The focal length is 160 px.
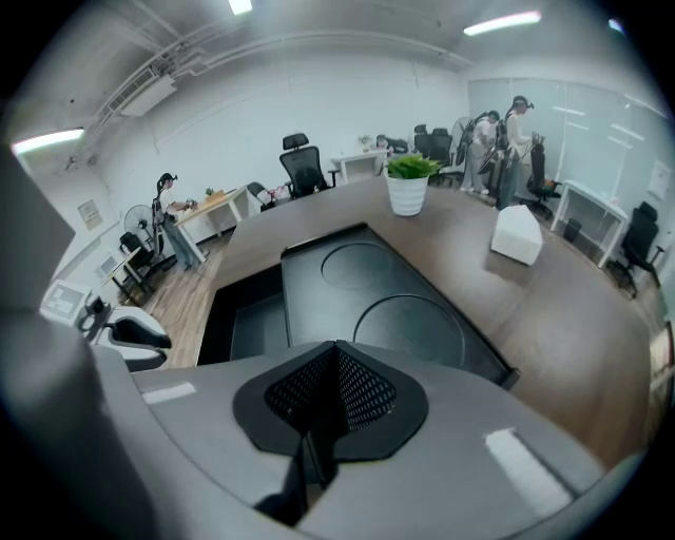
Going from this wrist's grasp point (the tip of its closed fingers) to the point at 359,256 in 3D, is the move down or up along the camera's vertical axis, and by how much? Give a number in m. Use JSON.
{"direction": "up", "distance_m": 0.062}

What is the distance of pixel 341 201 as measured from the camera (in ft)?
1.870

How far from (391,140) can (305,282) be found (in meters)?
3.371

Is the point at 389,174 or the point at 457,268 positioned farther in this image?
the point at 389,174

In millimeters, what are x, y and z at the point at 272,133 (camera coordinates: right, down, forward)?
(-1080, -2141, 2041)

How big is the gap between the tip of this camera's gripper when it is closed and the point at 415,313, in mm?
72

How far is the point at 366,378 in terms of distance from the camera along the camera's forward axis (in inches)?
2.83

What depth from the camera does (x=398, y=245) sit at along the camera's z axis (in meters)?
0.307

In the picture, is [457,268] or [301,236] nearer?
[457,268]

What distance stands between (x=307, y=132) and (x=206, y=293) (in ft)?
9.236

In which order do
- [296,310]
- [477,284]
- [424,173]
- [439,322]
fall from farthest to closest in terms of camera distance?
[424,173], [477,284], [296,310], [439,322]

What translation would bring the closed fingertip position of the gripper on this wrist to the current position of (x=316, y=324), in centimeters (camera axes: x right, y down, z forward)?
(-1.2, -0.1, 2.6)

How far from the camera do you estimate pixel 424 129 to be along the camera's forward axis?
2269 millimetres

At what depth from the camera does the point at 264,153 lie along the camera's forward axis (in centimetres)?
218.4

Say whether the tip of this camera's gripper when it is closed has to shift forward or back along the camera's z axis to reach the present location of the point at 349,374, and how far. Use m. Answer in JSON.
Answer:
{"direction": "back", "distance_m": 0.022}

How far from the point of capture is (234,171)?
219.7 centimetres

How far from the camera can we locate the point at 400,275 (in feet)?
0.505

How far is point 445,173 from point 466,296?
400.4 cm

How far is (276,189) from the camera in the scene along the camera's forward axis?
8.128ft

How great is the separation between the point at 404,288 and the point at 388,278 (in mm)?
19

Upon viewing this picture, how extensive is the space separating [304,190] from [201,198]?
2.091m

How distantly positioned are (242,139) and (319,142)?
1295mm

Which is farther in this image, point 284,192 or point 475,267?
point 284,192

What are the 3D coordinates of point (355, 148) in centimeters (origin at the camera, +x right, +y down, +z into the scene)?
(30.5, -209.3, 247.3)

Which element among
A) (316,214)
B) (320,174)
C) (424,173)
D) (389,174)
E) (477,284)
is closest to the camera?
(477,284)

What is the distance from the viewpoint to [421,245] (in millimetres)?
294

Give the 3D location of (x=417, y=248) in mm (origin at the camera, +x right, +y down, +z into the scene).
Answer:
(152, -32, 289)
